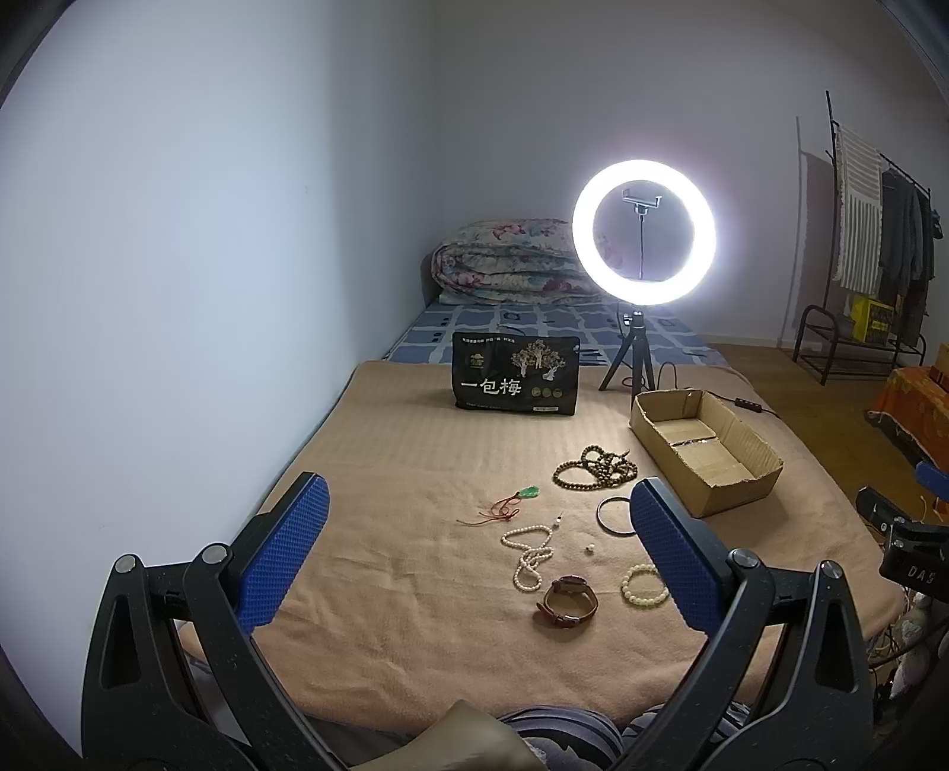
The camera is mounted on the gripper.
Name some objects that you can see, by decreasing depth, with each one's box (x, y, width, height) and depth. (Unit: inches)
floral folded quilt: [431, 219, 172, 85], 53.5 in
black snack bag: [452, 332, 128, 83], 26.7 in
ring light: [572, 160, 144, 146], 23.9 in
brown bead necklace: [552, 445, 86, 46], 20.1 in
cardboard box: [630, 390, 153, 128], 19.8 in
white pearl necklace: [501, 525, 52, 67], 15.6 in
brown leather watch: [537, 575, 61, 53], 13.4 in

